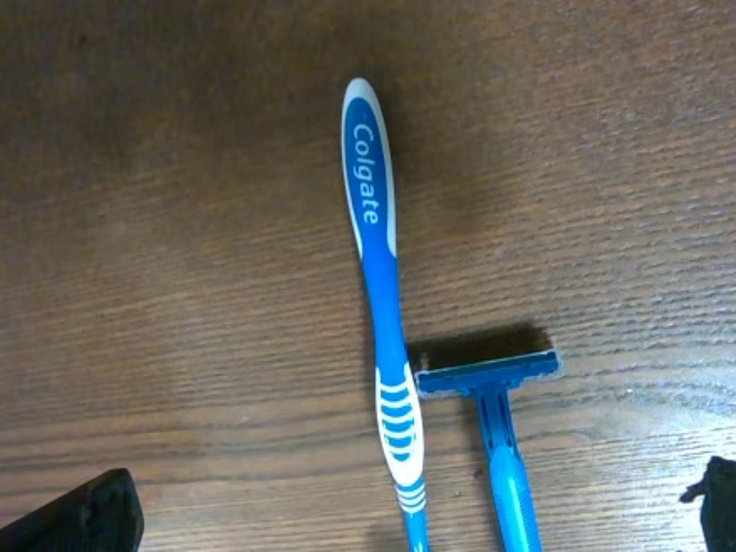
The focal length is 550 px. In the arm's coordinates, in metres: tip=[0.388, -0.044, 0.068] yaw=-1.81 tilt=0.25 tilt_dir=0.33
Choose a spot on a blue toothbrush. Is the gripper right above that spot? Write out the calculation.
Blue toothbrush: pixel (364, 136)
Going straight down, the gripper lands at: (430, 371)
Offset right in the picture ≈ -0.019 m
Offset up in the picture ≈ 0.065 m
Picture right, in the arm's axes = (cos(yaw), sin(yaw)) = (cos(-1.81), sin(-1.81)) = (-0.237, -0.972)
Picture up, in the arm's axes = (-sin(yaw), cos(yaw)) = (0.972, -0.237)
Move = offset right * picture right + offset up * picture up = -0.019 * (-0.237, -0.972) + 0.065 * (0.972, -0.237) = (0.068, 0.003) m
New position = tip + move = (0.388, -0.044) + (0.068, 0.003) = (0.456, -0.041) m
Length of the move = sqrt(0.068^2 + 0.003^2) = 0.068 m
Lined up (within 0.02 m)? 0.068 >= 0.02, so no
